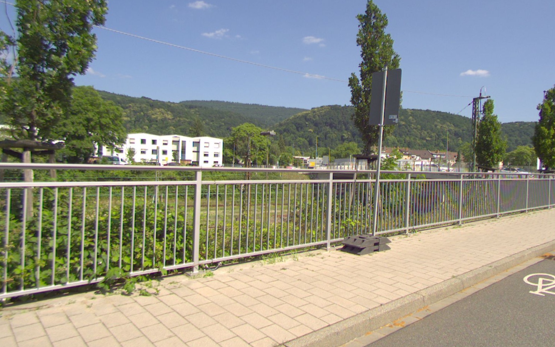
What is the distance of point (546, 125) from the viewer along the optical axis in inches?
705

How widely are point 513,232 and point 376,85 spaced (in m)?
4.86

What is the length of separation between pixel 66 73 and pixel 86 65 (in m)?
0.47

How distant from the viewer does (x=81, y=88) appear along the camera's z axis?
76.5 meters

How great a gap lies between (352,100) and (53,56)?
6.70m

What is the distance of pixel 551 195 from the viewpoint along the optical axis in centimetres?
1396

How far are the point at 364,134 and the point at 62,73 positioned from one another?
6723mm

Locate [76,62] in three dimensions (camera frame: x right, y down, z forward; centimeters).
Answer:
(-276, -147, 525)

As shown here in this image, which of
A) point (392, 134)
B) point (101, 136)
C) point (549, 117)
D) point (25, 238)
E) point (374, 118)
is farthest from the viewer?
point (101, 136)

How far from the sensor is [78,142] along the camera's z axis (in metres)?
71.0

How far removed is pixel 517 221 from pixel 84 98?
7983 centimetres

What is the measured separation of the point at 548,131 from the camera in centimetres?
1770

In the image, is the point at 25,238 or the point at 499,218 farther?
the point at 499,218

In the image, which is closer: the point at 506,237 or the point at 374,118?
the point at 374,118

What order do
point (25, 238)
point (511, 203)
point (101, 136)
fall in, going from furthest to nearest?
point (101, 136) > point (511, 203) > point (25, 238)

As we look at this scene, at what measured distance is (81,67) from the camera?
17.4 ft

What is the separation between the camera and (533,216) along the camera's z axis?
1108 centimetres

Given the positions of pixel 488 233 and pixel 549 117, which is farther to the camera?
pixel 549 117

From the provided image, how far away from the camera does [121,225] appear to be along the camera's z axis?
4779 millimetres

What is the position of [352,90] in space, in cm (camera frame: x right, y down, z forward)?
(192, -205, 954)

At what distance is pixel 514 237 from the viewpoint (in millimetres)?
7736

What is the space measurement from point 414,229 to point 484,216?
4.15 m

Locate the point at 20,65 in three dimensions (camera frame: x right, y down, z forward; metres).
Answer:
(-3.13, -1.27, 4.68)
